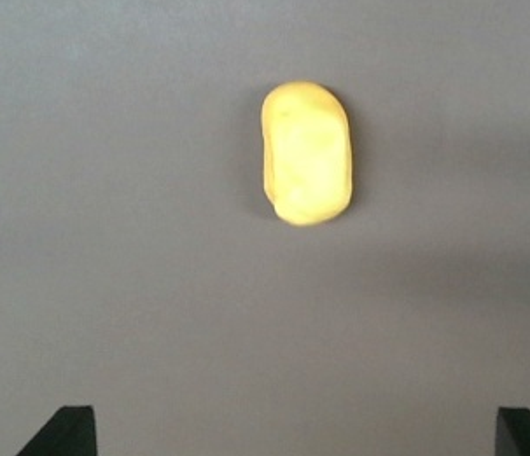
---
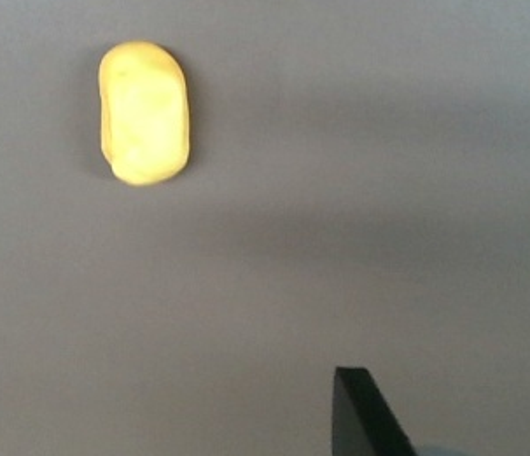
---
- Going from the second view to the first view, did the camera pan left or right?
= left
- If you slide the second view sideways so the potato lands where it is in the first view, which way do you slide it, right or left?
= right
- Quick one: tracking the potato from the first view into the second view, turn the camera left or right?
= left
